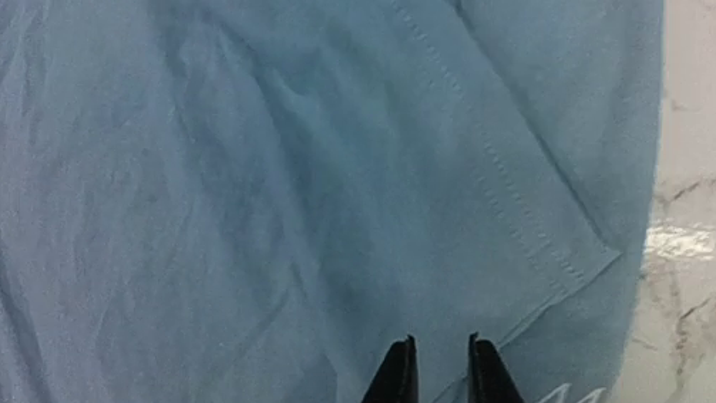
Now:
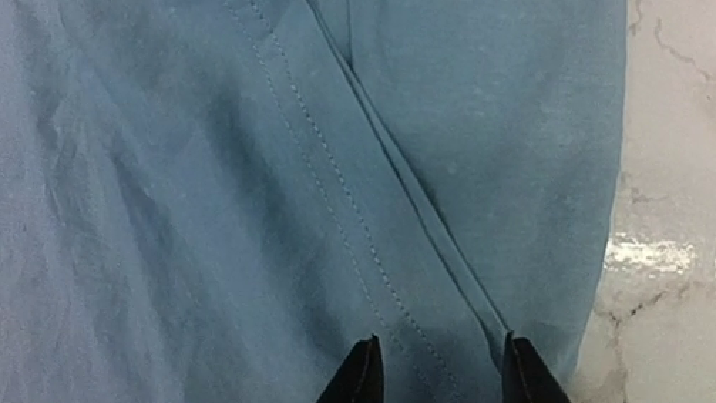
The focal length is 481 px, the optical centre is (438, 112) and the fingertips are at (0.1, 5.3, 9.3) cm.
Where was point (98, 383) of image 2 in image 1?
[216, 281]
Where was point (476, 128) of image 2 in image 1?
[552, 52]
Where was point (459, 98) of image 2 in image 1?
[539, 29]
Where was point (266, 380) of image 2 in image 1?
[390, 249]
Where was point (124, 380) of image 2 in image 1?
[244, 274]
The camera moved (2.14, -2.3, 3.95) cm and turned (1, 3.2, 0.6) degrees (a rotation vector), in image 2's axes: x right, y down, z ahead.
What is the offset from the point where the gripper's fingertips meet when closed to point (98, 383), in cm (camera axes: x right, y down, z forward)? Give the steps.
In image 1: (216, 281)
Lens distortion: too large to triangulate
Depth by eye ≈ 11.6 cm
Right of the camera ≈ -11.5 cm
Down from the camera ≈ 9.2 cm
From the fingertips = (right, down, depth) − fingertips = (-11.5, 9.2, 11.6) − (0.1, 5.3, 9.3) = (-11.6, 3.9, 2.3) cm
If I closed now, would that point be between the fingertips? no
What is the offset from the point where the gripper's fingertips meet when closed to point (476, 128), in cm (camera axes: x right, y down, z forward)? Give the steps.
In image 1: (552, 52)
Lens distortion: small
Corrected for the turn = (552, 52) rotated by (-1, -3.2, -0.6) degrees = (523, 60)
Disparity in y = 60 − 128 = -68 px
Pixels from centre = 60 − 112 = -52 px
Depth = (focal length × move down − pixels from centre × move ahead) ÷ disparity = (481 × (-2.3) − (-52) × 3.95) ÷ (-68) = (-1106.3 − (-205.4)) ÷ (-68) = -900.9 ÷ (-68) = 13.2 cm
Right of the camera = (x − centre x) × depth ÷ focal length = (476 − 438) × 13.2 ÷ 481 = 1.0 cm
Down from the camera = (y − centre y) × depth ÷ focal length = (128 − 112) × 13.2 ÷ 481 = 0.4 cm
From the fingertips = (right, down, depth) − fingertips = (1.0, 0.4, 13.2) − (0.1, 5.3, 9.3) = (0.9, -4.9, 3.9) cm
If I closed now, would that point be between the fingertips? no
